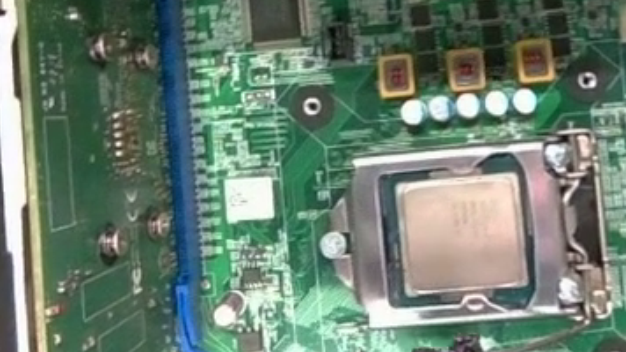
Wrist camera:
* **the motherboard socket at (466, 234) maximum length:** 6.8 cm
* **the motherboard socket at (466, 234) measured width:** 4.6 cm
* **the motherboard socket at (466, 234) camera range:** 18.3 cm
